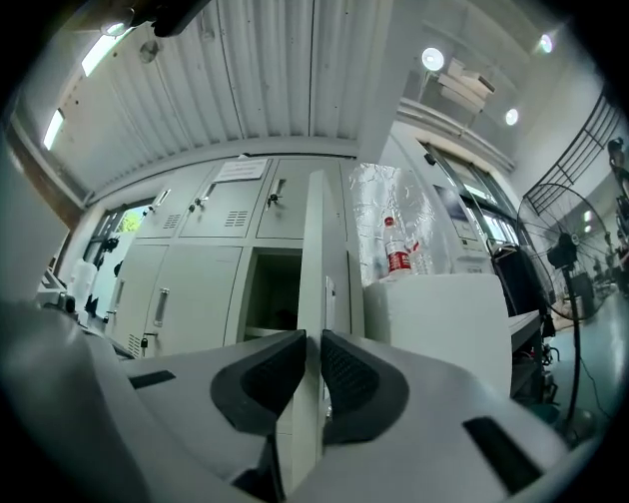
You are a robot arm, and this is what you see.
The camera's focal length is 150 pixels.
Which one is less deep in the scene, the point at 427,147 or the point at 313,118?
The point at 313,118.
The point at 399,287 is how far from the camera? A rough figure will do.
0.3 meters.
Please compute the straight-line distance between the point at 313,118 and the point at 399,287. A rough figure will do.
1.7 meters.
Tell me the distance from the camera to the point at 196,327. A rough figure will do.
0.3 meters.
